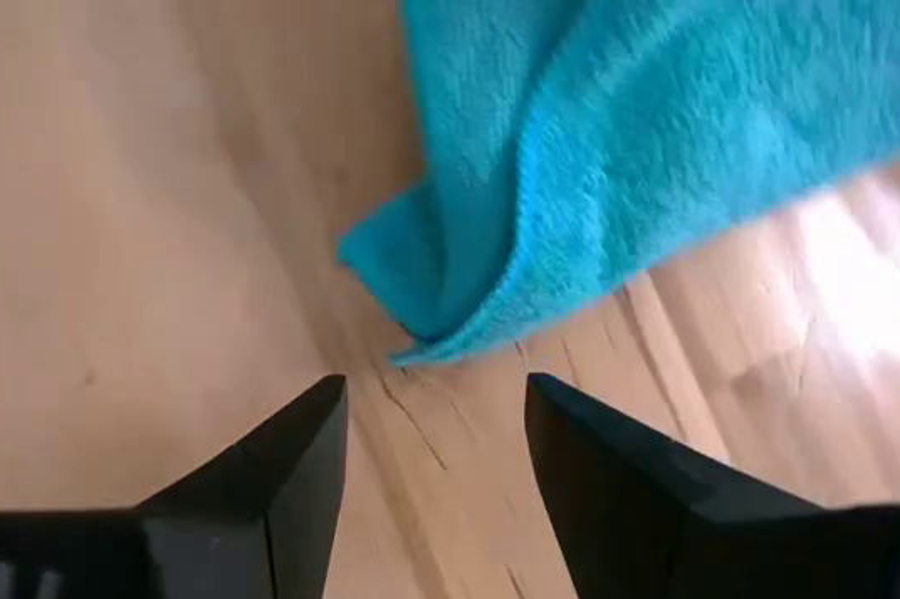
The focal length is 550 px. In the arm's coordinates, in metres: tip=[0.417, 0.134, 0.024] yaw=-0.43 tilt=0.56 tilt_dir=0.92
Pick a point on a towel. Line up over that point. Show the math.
Towel: at (633, 119)
Where the gripper would land: (419, 396)
Offset right in the image ≈ 0.056 m
Offset up in the image ≈ 0.073 m
Image right, in the arm's axes = (cos(yaw), sin(yaw)) = (cos(-0.43), sin(-0.43)) = (0.909, -0.417)
Image up, in the arm's axes = (-sin(yaw), cos(yaw)) = (0.417, 0.909)
Move = offset right × image right + offset up × image up = 0.056 × (0.909, -0.417) + 0.073 × (0.417, 0.909) = (0.081, 0.043) m
Goal = tip + move = (0.417, 0.134) + (0.081, 0.043) = (0.498, 0.177) m
Length of the move = √(0.081² + 0.043²) = 0.092 m
Lined up to begin with (within 0.02 m)? 0.092 ≥ 0.02, so no
